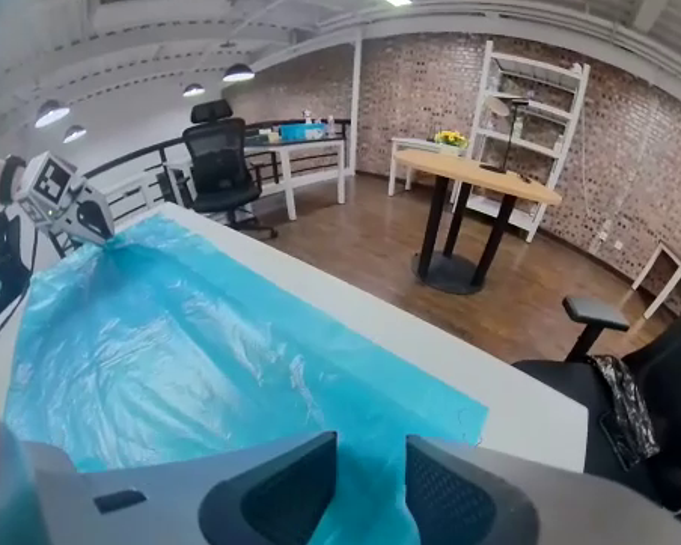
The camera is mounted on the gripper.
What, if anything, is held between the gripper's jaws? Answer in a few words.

Nothing, the jaws are open.

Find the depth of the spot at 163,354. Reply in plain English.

The camera is separated from the spot at 163,354 by 0.5 feet.

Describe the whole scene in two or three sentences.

The view is of an indoor workspace with a wooden floor, patterned brick walls and hanging lamps. A white table in front is partly covered by a shiny blue sheet, with a robotic-looking device at its far left end. Behind it are office chairs, desks, a wooden-topped table with yellow flowers nearby, and a white shelf unit against the wall.

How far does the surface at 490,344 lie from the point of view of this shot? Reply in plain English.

The distance between the lens and the surface at 490,344 is 3.3 feet.

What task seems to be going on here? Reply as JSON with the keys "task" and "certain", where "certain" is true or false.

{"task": "possibly handling or spreading the blue sheet on the table", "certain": false}

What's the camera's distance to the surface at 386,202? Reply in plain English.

Relative to the camera, the surface at 386,202 sits at a depth of 9.3 feet.

